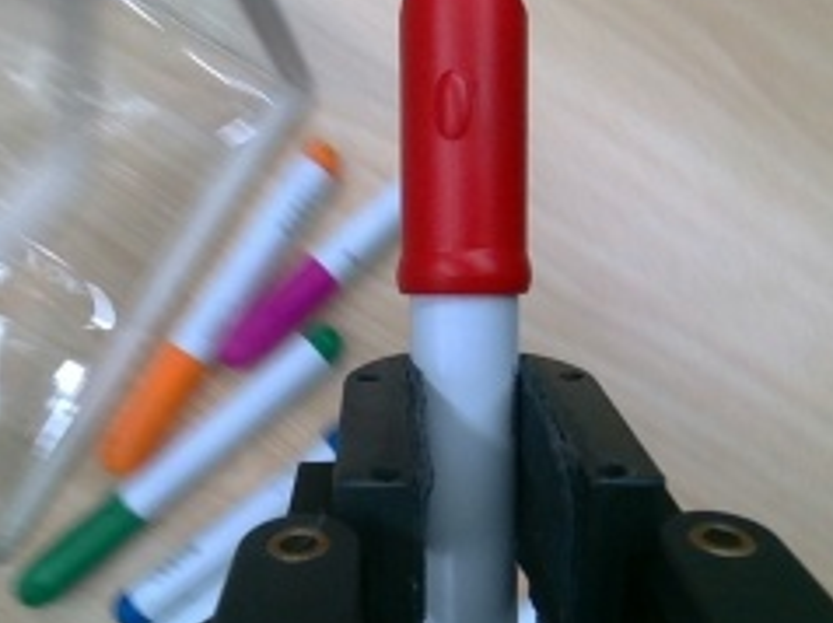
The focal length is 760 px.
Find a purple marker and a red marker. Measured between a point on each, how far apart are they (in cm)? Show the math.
Purple marker: pixel (355, 246), depth ≈ 26.5 cm
Red marker: pixel (463, 22), depth ≈ 9.6 cm
Gap across the image ≈ 2.3 cm
Depth gap = 26.5 - 9.6 = 16.9 cm
Total distance = √(gap across the image² + depth gap²) = √(2.3² + 16.9²) = 17.1 cm
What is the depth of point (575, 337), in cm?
27.4
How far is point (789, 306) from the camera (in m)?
0.276
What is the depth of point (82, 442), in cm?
26.3
